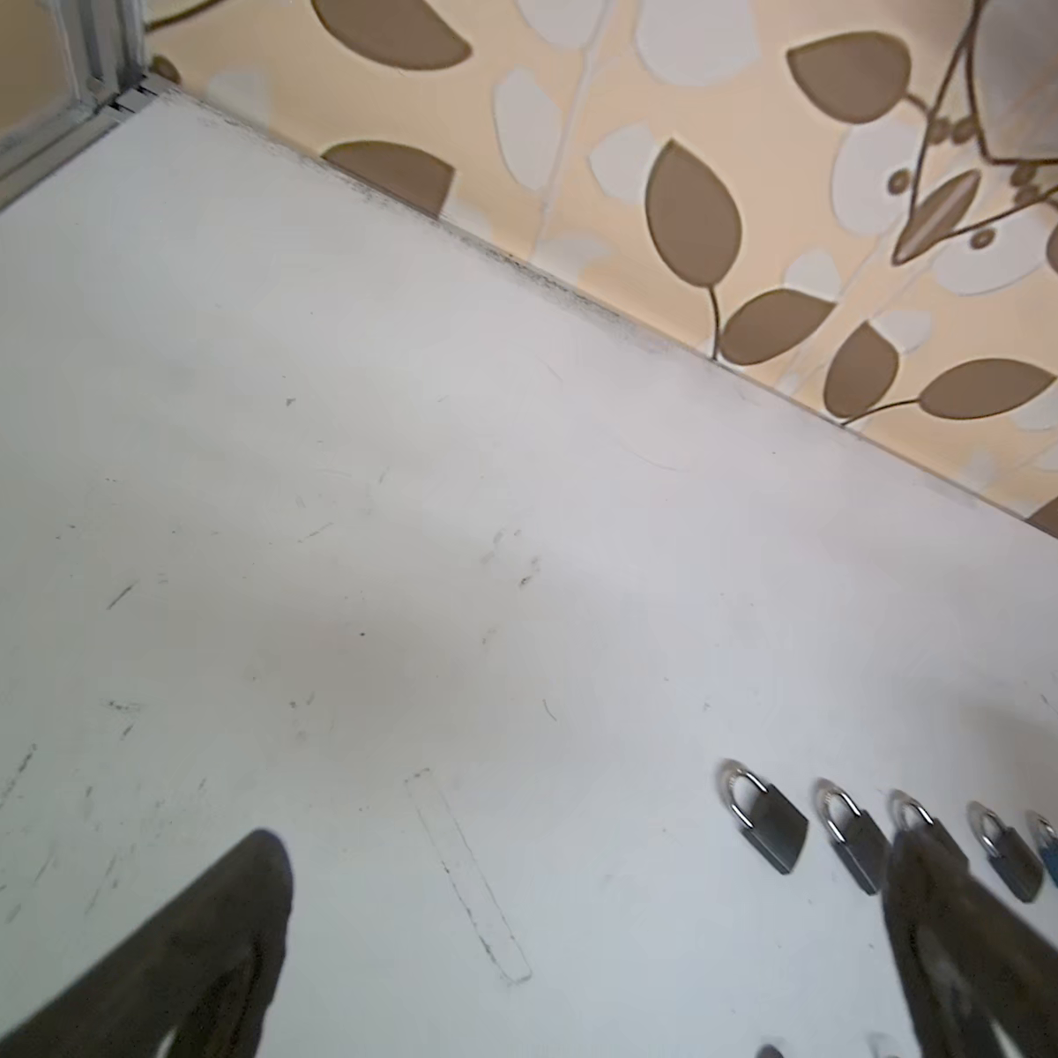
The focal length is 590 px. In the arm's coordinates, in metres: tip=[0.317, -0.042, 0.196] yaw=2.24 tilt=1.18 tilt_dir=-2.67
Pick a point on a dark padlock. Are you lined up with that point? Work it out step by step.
Dark padlock: pixel (777, 828)
Where the gripper would land if lowered vertically: (373, 960)
Error right in the picture ≈ 0.200 m
Error up in the picture ≈ 0.060 m
Picture right, in the arm's axes = (cos(yaw), sin(yaw)) = (cos(2.24), sin(2.24)) = (-0.620, 0.784)
Picture up, in the arm's axes = (-sin(yaw), cos(yaw)) = (-0.784, -0.620)
Move = error right × picture right + error up × picture up = 0.200 × (-0.620, 0.784) + 0.060 × (-0.784, -0.620) = (-0.171, 0.120) m
New position = tip + move = (0.317, -0.042) + (-0.171, 0.120) = (0.146, 0.078) m
Length of the move = √((-0.171)² + 0.120²) = 0.209 m
Lined up (within 0.02 m)? 0.209 ≥ 0.02, so no
